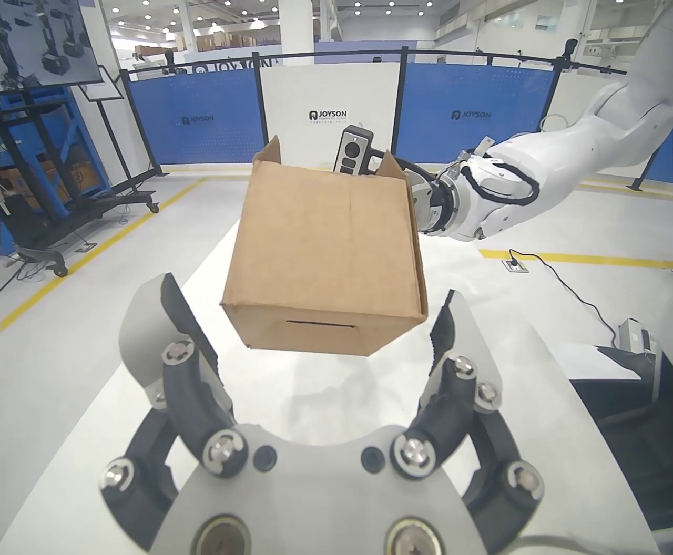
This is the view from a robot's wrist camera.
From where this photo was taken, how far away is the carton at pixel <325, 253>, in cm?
~10.4cm
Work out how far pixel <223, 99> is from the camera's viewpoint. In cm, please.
~265.9cm
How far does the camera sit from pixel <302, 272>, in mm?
~100mm
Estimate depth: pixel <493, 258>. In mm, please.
~1608mm
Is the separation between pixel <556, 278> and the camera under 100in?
Yes
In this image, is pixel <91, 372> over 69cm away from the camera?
Yes
